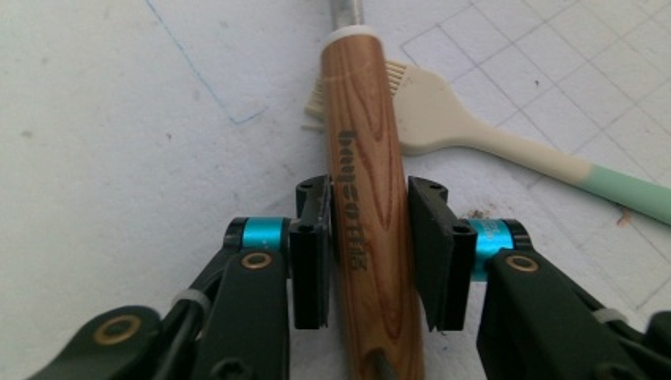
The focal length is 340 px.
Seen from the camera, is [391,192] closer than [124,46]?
Yes

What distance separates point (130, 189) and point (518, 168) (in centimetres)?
13.2

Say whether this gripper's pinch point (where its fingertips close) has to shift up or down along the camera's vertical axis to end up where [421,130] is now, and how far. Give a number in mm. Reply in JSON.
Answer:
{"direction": "up", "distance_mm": 26}

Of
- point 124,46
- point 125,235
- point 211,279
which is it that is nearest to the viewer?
point 211,279

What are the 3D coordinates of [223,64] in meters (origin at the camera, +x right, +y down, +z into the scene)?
(-0.042, -0.047, 0.130)

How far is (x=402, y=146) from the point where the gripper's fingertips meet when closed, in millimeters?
24

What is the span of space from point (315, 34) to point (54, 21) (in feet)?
0.340

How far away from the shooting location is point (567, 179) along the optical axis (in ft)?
0.375

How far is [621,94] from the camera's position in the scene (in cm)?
13.0

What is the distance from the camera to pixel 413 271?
8.2 cm

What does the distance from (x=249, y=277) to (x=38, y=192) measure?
0.320ft

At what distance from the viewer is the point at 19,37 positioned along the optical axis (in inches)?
5.20

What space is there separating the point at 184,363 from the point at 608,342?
0.062 metres

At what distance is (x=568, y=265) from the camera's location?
10.9 centimetres

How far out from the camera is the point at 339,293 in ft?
0.275

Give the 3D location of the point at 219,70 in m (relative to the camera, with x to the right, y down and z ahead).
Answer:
(-0.043, -0.044, 0.129)

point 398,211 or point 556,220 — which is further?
point 556,220

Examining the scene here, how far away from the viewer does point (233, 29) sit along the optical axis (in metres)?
0.135

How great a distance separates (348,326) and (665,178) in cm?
12.5

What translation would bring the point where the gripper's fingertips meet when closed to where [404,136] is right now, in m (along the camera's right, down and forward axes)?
(0.013, -0.024, 0.003)

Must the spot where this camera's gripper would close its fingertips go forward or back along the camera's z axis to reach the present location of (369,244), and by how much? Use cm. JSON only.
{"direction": "back", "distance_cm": 3.2}

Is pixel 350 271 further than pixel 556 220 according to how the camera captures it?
No

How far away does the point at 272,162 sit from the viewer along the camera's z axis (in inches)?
4.63

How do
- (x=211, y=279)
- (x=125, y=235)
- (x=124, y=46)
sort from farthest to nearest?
1. (x=124, y=46)
2. (x=125, y=235)
3. (x=211, y=279)

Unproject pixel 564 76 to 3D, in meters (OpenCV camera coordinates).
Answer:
(0.089, -0.043, 0.132)

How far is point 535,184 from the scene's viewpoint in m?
0.117

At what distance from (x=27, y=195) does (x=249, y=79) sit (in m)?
0.083
